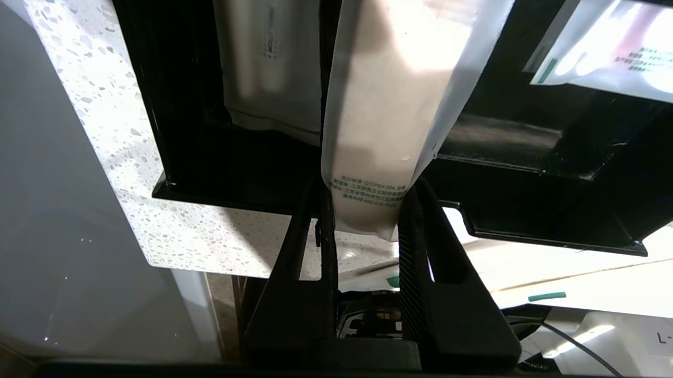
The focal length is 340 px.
<question>Depth estimate for the spot at pixel x=206, y=296, please. Reply in plain English.</question>
<answer>712 mm or so.</answer>
<question>Is the spot at pixel x=184, y=234 nearer to the camera than the spot at pixel x=542, y=189, or the other way round? Reply in plain English.</question>
<answer>Looks like the spot at pixel x=542, y=189.</answer>
<question>Ranking the spot at pixel x=384, y=141 and the spot at pixel x=187, y=292 by distance from the camera, which comes out farther? Reply in plain English.</question>
<answer>Farther: the spot at pixel x=187, y=292</answer>
<question>Which of the spot at pixel x=642, y=23 and the spot at pixel x=480, y=128 is at the greater distance from the camera? Reply in plain English.</question>
<answer>The spot at pixel x=480, y=128, it's more distant.</answer>
<question>what's the real distance the spot at pixel x=480, y=128 to the spot at pixel x=206, y=296
Reply in plain English.</question>
<answer>They're about 696 mm apart.</answer>
<question>What's the as-the-crow-flies distance from the spot at pixel x=184, y=234 to the spot at pixel x=187, y=292? Reply in plain English.</question>
<answer>It's about 510 mm.</answer>
